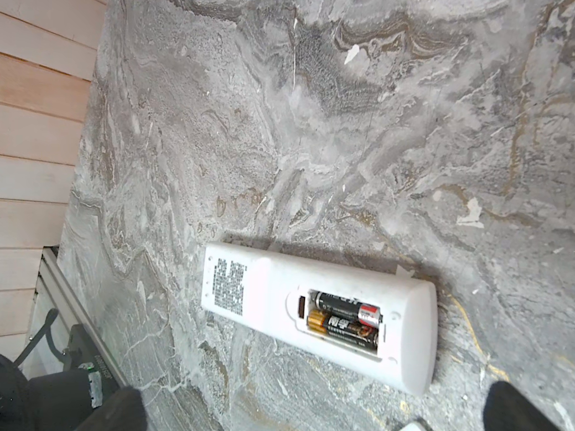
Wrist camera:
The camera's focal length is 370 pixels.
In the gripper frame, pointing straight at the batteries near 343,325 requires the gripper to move down.
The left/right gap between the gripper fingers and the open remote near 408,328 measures 46 millimeters right.
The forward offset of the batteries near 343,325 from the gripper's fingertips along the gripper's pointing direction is 84 millimeters.
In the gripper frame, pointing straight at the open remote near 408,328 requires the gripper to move down.
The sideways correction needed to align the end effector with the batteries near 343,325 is 19 millimeters right.
